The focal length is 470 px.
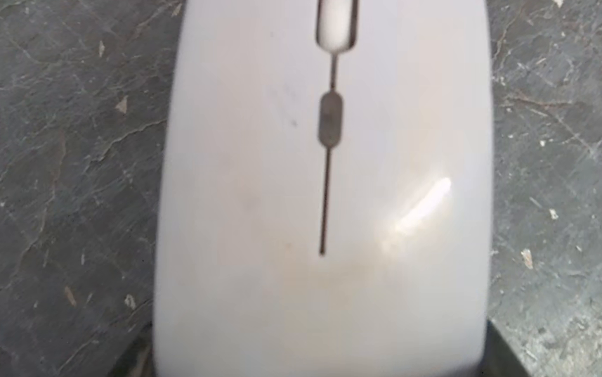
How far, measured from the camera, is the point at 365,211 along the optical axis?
0.078 m

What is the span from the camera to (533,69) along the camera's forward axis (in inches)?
7.26

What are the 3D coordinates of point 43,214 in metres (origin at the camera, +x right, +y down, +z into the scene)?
(-0.094, 0.007, 0.180)

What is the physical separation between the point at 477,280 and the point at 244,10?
59 mm

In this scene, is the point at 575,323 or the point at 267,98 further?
the point at 575,323

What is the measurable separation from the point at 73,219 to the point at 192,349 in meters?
0.117

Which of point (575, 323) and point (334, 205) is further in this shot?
point (575, 323)

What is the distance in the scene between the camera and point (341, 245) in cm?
7.9

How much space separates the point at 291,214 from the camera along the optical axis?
0.260 feet

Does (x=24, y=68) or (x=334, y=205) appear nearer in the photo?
(x=334, y=205)

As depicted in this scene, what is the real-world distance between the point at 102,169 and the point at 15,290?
4.7cm

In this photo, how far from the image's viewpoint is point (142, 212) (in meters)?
0.180

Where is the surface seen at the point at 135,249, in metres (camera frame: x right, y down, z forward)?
(-0.060, 0.019, 0.179)

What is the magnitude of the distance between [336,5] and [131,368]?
0.068 metres

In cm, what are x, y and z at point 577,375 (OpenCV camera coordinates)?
(9.7, 5.9, 17.8)

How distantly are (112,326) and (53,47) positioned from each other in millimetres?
102

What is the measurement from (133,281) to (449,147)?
5.34 inches

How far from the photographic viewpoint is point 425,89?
0.078 metres

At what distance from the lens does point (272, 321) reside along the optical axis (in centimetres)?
8.1

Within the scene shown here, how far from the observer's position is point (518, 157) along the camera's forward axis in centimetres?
18.2

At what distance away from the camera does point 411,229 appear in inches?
3.08
